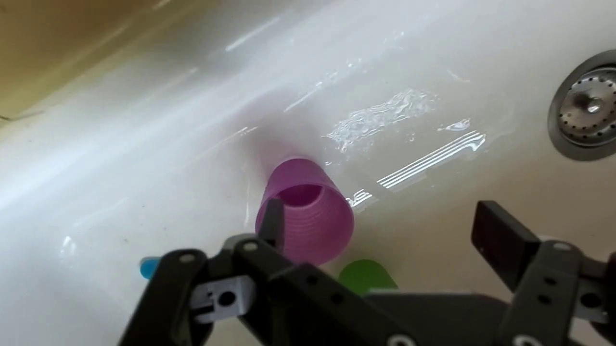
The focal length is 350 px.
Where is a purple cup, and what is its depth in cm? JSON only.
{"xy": [319, 222], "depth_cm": 32.4}
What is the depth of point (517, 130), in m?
0.352
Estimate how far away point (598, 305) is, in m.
0.112
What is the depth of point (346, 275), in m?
0.370
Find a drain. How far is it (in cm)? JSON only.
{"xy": [583, 108], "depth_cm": 35.3}
